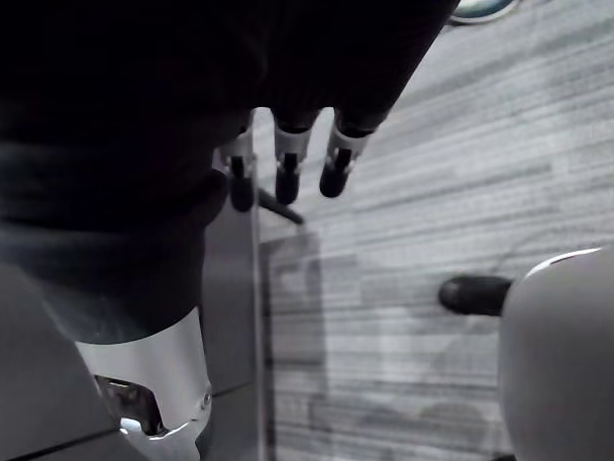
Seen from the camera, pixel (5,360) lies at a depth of 22.3 cm.
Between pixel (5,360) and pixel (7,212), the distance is 28.4 cm.
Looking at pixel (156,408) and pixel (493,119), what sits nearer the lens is pixel (156,408).
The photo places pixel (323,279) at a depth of 66.9 cm.
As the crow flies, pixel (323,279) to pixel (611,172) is 51.1 cm.
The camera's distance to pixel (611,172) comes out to 48.5 cm.
